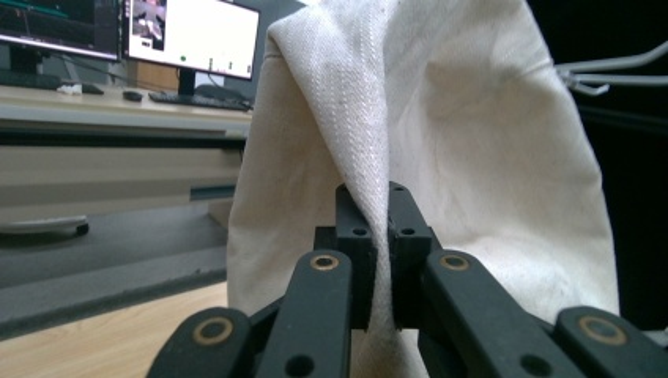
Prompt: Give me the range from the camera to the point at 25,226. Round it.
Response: Approximately 1.50 meters.

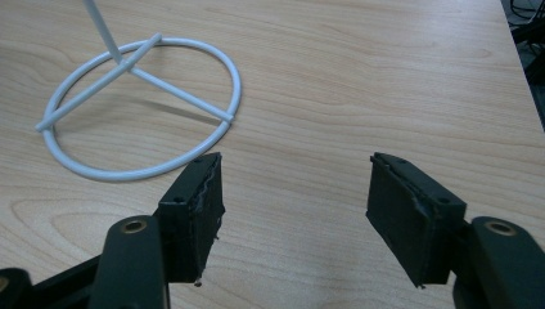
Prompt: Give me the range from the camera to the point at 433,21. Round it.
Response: Approximately 0.25 meters.

